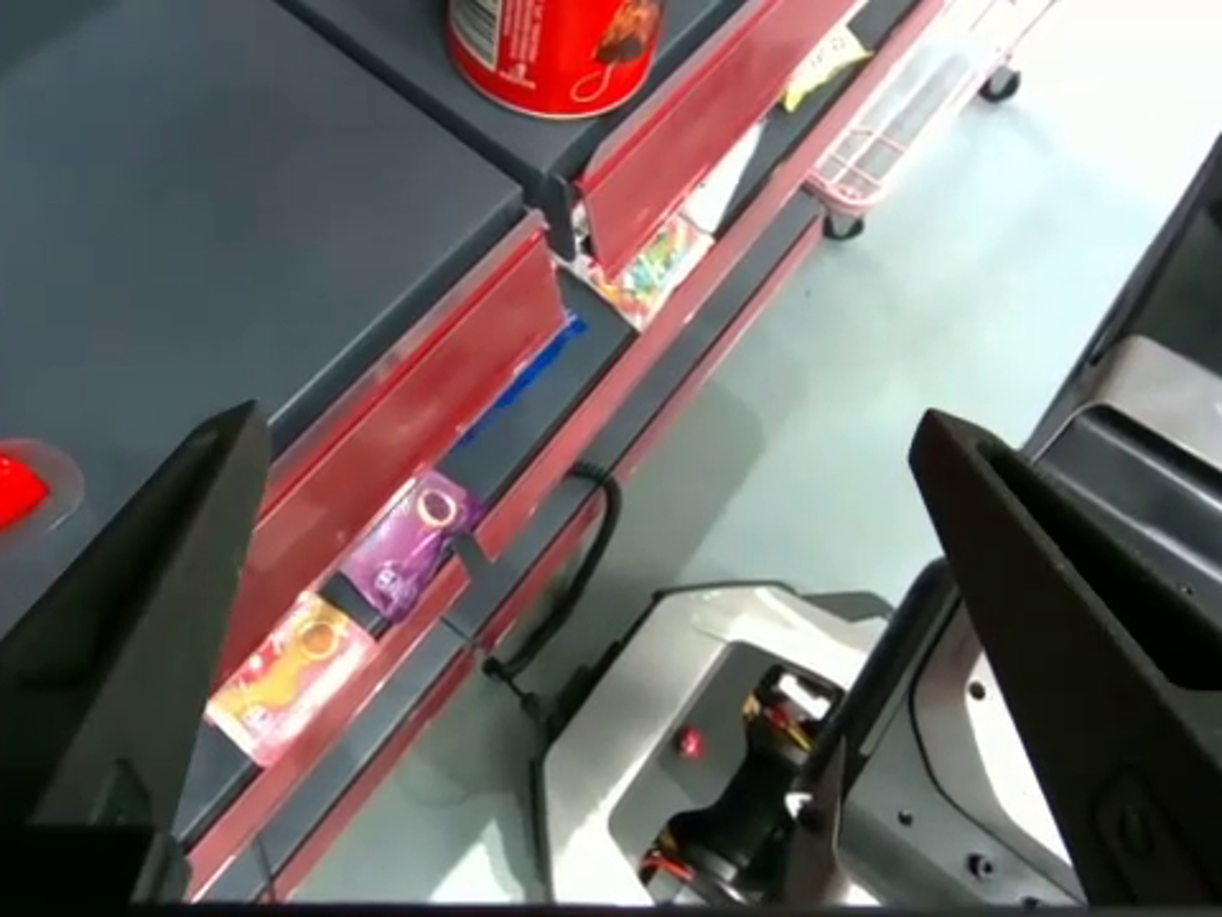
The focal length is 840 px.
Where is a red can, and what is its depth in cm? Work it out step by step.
Pixel: (553, 54)
Opposite edges: (454, 59), (650, 59)
Size in the image = 650 - 454 = 196 px
Physical size ≈ 6.0 cm
Distance from the camera = focal length * physical size / size in the image = 840 * 6.0 / 196 = 25.7 cm
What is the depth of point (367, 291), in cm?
23.1
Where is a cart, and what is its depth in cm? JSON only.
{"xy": [955, 64], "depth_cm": 146.7}
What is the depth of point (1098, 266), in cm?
153.1
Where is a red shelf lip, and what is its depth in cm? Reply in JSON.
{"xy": [441, 378], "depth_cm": 24.2}
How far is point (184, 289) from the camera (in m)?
0.226
